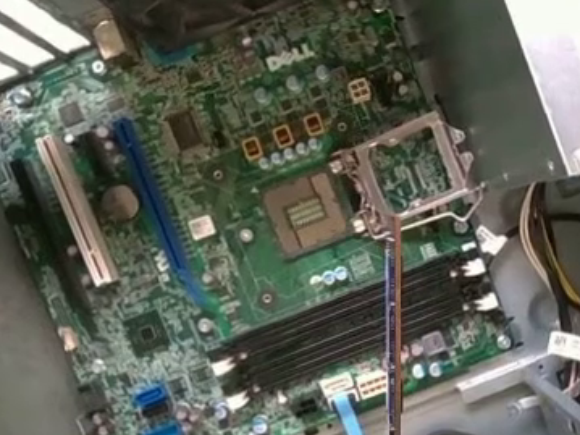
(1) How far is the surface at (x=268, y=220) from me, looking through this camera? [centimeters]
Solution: 36.6
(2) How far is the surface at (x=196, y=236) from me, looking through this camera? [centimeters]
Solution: 36.8
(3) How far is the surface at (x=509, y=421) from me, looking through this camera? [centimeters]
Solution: 36.9
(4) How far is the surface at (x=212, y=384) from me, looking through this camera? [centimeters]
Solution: 36.8
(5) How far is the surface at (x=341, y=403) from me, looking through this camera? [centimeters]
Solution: 34.2
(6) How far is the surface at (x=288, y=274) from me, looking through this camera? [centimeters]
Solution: 36.5
